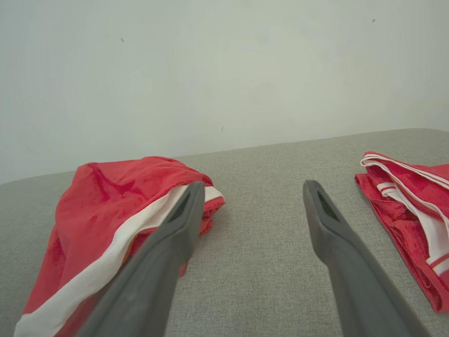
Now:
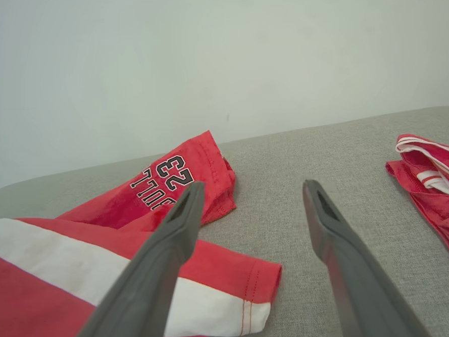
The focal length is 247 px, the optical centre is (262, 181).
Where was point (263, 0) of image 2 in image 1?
[260, 26]
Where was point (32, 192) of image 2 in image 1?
[36, 189]
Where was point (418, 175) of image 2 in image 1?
[378, 185]
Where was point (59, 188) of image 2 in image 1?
[63, 186]
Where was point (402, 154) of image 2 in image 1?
[367, 168]
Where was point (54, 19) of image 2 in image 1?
[66, 31]
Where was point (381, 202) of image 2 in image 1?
[347, 207]
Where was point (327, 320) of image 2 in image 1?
[294, 296]
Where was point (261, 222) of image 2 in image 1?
[246, 220]
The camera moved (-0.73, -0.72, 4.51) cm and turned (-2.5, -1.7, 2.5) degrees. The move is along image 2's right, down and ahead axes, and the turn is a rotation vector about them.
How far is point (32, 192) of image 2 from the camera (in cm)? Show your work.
In image 1: (36, 189)
Lens distortion: too large to triangulate
Depth by eye ≈ 42.1 cm
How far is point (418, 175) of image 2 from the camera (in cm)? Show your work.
In image 1: (378, 185)
Lens distortion: small
Corrected for the turn = (378, 185) rotated by (2.5, 1.7, -2.5) degrees = (387, 169)
Disparity in x = 387 - 418 = -31 px
Pixels from centre = 387 - 262 = 125 px
Depth = (focal length · move right - pixels from centre · move ahead) / disparity = (247 · (-0.73) - 125 · 4.51) / (-31) = (-180.31 - 563.75) / (-31) = -744.06 / (-31) = 24.0 cm
